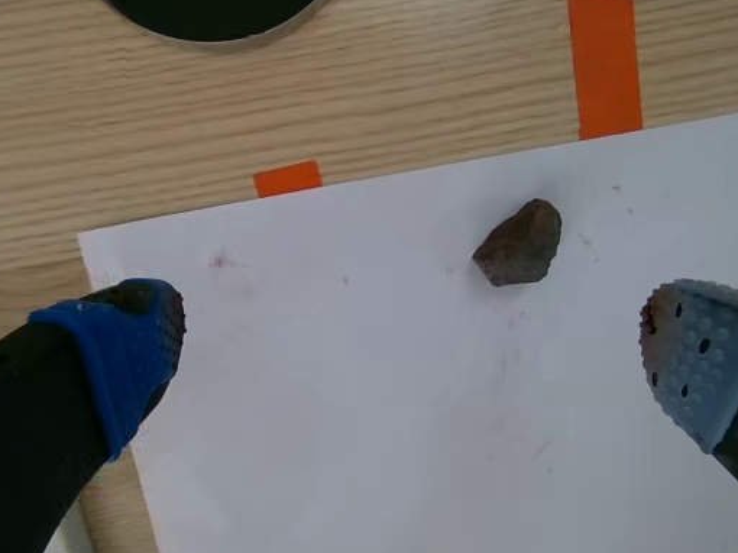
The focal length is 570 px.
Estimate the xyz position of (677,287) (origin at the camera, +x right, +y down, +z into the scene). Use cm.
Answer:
(5.3, 0.2, 9.8)

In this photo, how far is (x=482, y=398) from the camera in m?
0.189

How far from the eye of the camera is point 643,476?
0.644ft

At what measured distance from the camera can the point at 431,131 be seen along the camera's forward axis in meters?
0.177

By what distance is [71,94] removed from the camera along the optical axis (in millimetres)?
170

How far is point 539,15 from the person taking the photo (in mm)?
173

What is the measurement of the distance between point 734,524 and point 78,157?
0.255 m

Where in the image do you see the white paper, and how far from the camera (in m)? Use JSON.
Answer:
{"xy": [444, 494], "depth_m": 0.194}

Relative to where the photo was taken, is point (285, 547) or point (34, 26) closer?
point (34, 26)

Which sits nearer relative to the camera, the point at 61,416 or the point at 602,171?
the point at 61,416

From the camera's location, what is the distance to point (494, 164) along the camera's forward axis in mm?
179

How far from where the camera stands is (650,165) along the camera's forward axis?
18.1 centimetres

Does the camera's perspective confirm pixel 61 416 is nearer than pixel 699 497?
Yes

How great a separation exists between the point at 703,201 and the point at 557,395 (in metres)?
0.078

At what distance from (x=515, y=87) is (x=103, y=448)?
150 millimetres

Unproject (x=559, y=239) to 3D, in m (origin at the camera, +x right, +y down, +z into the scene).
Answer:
(0.057, -0.011, 0.172)

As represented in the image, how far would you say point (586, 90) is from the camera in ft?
0.581

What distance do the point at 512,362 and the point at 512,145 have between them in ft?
0.229
